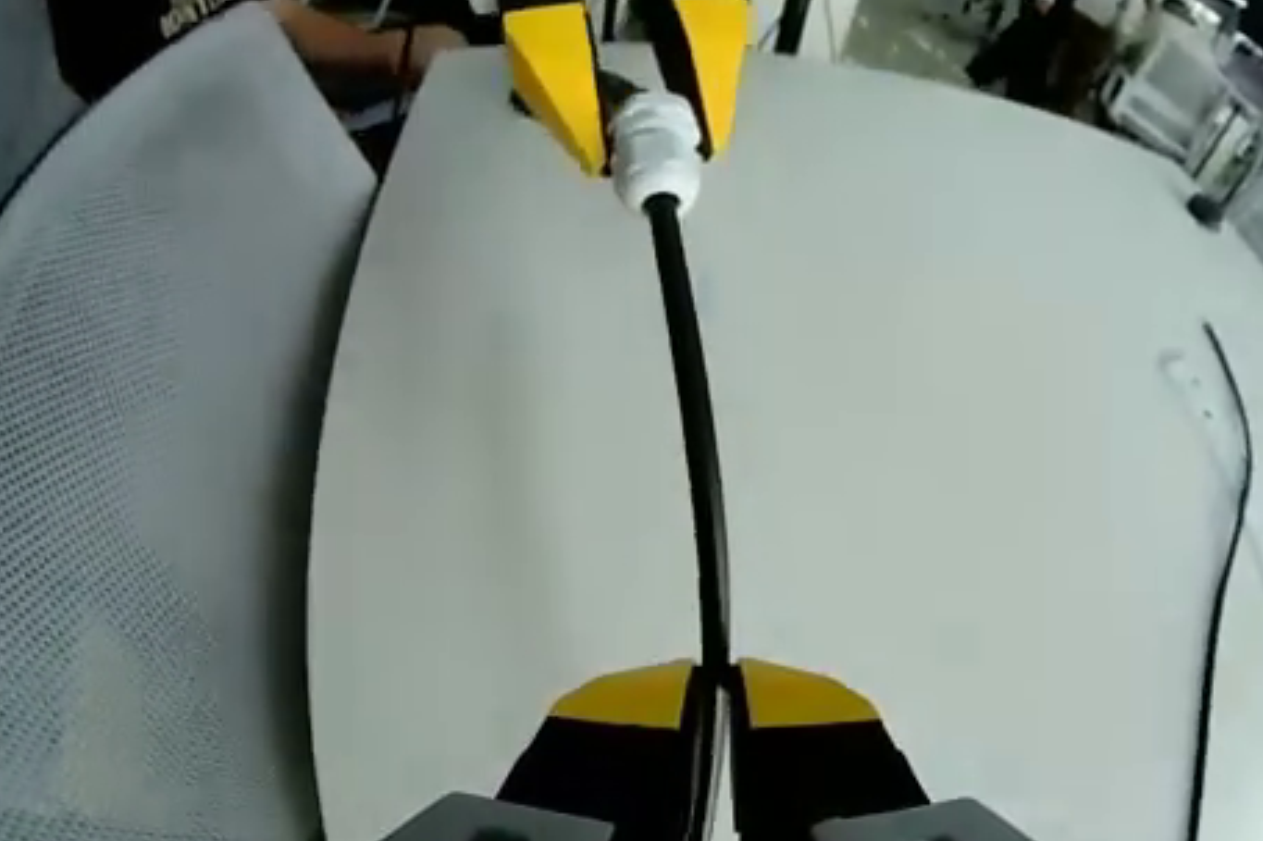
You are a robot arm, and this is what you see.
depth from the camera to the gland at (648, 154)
Roughly 0.117 m
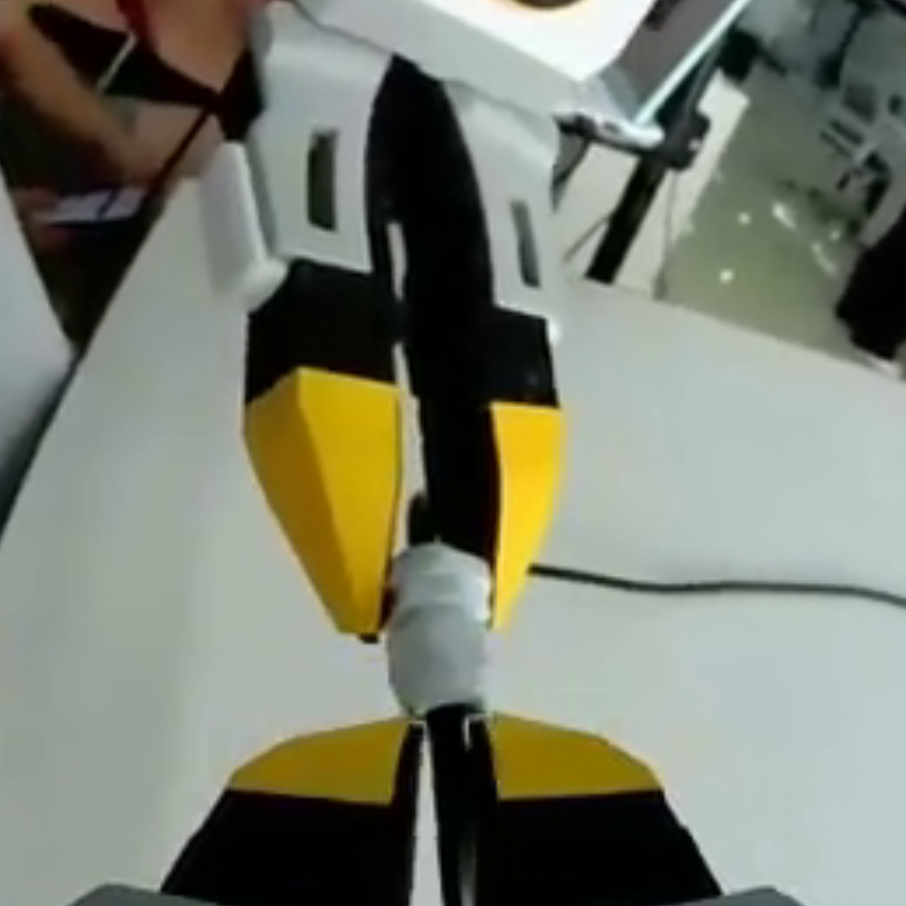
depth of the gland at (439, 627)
Roughly 0.118 m
